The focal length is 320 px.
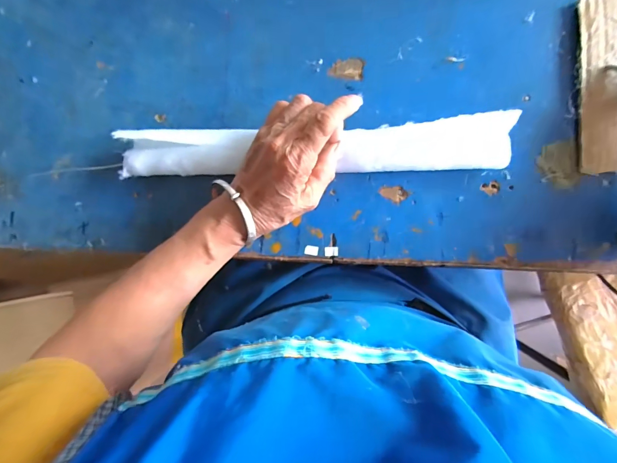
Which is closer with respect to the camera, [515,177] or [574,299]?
[515,177]

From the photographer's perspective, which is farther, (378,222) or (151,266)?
(378,222)

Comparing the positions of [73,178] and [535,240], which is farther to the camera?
[73,178]

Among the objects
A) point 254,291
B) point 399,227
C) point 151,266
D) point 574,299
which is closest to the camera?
point 151,266

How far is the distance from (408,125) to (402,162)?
0.030m

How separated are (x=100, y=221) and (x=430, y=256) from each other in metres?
0.320

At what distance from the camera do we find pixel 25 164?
313mm

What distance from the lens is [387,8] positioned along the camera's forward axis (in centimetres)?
28.7

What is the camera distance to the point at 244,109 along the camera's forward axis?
0.993 ft

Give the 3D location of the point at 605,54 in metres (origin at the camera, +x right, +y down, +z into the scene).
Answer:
(0.251, -0.149, 0.269)

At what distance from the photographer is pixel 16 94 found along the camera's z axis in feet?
1.027

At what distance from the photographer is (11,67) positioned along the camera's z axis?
314 mm

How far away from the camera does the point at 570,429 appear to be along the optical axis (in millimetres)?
159

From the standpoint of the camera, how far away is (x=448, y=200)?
29.1cm

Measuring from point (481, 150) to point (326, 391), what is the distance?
8.86 inches

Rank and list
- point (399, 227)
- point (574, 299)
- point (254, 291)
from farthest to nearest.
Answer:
point (574, 299) → point (254, 291) → point (399, 227)

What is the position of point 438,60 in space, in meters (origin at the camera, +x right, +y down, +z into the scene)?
(0.117, -0.153, 0.285)

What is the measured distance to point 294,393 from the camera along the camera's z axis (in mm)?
157

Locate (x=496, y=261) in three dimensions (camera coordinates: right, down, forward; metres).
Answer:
(0.172, 0.028, 0.292)

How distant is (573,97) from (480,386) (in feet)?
0.857

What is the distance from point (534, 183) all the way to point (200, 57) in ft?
1.067

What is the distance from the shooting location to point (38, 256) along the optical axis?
0.554 meters

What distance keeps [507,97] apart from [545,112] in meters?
0.034
